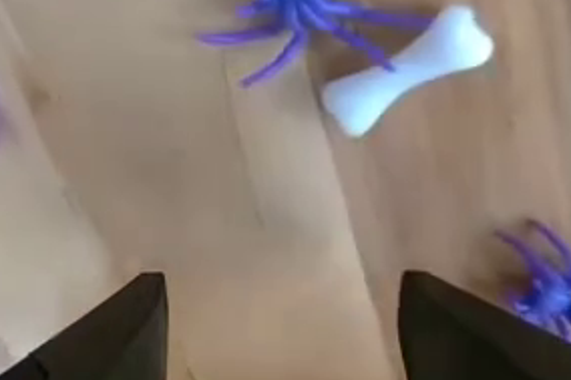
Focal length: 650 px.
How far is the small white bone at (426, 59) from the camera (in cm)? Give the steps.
Real size ~ 2.5 cm
Edge pixels: (333, 119), (479, 26)
Size in the image = sqrt((479 - 333)**2 + (119 - 26)**2) = 173 px
Depth = focal length * real size / size in the image = 650 * 2.5 / 173 = 9.4 cm
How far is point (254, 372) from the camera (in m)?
0.145
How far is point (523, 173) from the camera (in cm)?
10.5
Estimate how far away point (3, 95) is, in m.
0.113
